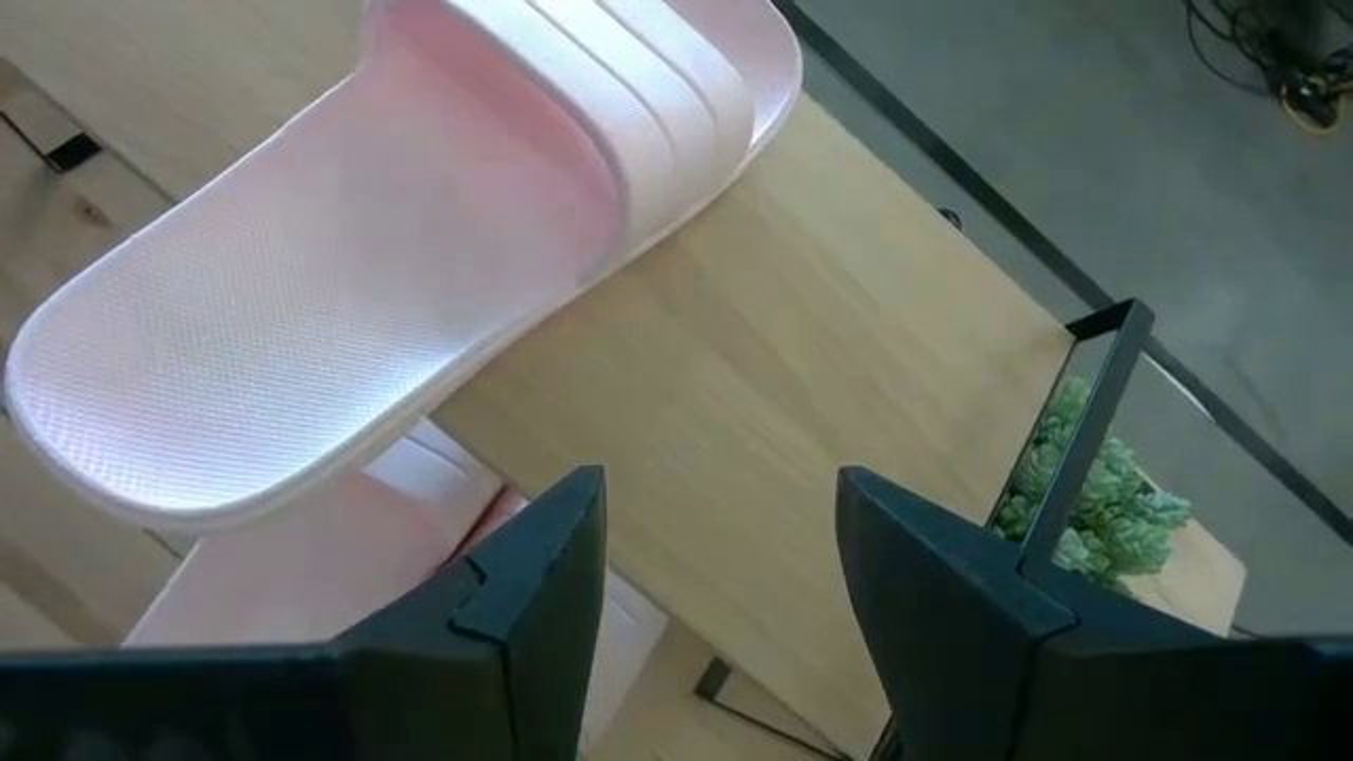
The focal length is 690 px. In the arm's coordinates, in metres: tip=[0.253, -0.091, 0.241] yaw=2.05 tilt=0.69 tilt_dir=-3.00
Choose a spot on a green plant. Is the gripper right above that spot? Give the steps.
Green plant: at (1129, 514)
Going straight down, the gripper lands at: (613, 539)
Error right in the picture: about 0.231 m
Error up in the picture: about 0.016 m
Picture right, in the arm's axes = (cos(yaw), sin(yaw)) = (cos(2.05), sin(2.05)) = (-0.461, 0.887)
Picture up, in the arm's axes = (-sin(yaw), cos(yaw)) = (-0.887, -0.461)
Move = error right * picture right + error up * picture up = 0.231 * (-0.461, 0.887) + 0.016 * (-0.887, -0.461) = (-0.121, 0.198) m
Target = tip + move = (0.253, -0.091) + (-0.121, 0.198) = (0.132, 0.107) m
Distance to move = sqrt((-0.121)^2 + 0.198^2) = 0.232 m
Lined up (within 0.02 m)? 0.232 >= 0.02, so no
